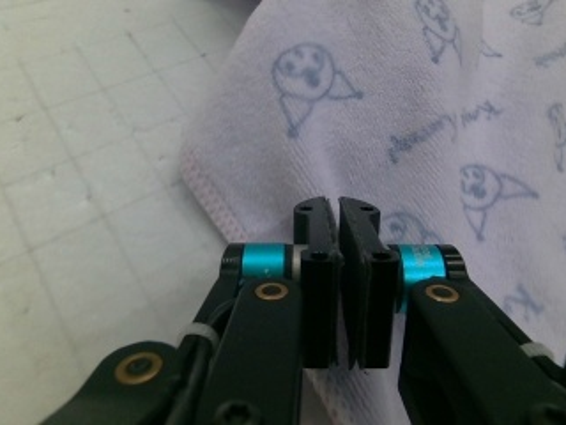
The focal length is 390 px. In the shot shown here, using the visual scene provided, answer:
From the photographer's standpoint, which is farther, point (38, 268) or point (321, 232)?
point (38, 268)

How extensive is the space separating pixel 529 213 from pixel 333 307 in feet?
0.278

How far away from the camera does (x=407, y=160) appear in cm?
11.1

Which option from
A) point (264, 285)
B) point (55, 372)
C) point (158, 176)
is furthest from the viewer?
point (158, 176)

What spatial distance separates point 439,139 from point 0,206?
5.12 inches

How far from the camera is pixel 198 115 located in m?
0.110

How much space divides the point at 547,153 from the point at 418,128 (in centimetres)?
6.7

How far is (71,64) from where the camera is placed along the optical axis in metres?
0.141

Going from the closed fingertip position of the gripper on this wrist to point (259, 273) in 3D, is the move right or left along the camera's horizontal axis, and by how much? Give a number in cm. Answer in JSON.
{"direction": "left", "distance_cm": 1.8}

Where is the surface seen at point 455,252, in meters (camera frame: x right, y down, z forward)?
(0.035, 0.008, 0.077)

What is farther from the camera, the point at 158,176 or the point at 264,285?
the point at 158,176

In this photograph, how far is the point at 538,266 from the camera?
107 mm

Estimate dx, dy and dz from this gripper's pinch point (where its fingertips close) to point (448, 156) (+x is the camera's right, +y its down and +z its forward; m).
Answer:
(0.038, -0.025, 0.004)

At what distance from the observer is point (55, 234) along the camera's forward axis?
109mm

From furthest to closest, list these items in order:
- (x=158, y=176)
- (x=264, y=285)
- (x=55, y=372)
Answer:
1. (x=158, y=176)
2. (x=55, y=372)
3. (x=264, y=285)

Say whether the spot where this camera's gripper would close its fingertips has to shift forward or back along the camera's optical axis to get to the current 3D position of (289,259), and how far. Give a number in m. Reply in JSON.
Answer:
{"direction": "back", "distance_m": 0.034}

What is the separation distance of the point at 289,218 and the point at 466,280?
1.74 inches

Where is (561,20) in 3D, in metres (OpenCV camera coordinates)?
(0.148, -0.102, 0.197)

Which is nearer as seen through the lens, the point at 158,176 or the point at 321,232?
the point at 321,232

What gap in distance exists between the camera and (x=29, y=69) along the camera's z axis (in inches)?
5.41

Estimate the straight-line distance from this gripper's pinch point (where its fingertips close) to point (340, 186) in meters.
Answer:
0.017

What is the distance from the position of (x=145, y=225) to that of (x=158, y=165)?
0.072ft

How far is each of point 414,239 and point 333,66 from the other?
0.176ft

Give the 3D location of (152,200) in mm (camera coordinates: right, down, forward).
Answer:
(-39, -3, 118)

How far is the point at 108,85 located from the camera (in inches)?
5.45

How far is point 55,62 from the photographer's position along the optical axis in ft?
0.462

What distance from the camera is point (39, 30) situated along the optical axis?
0.485ft
